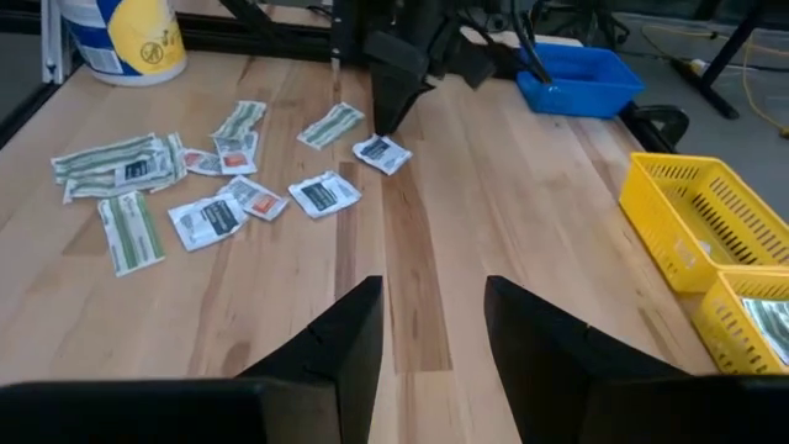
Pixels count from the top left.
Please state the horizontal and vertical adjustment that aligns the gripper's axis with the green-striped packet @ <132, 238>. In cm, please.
Left by 23.2 centimetres; down by 7.2 centimetres

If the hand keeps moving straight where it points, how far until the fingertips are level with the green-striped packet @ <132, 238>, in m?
~0.202 metres

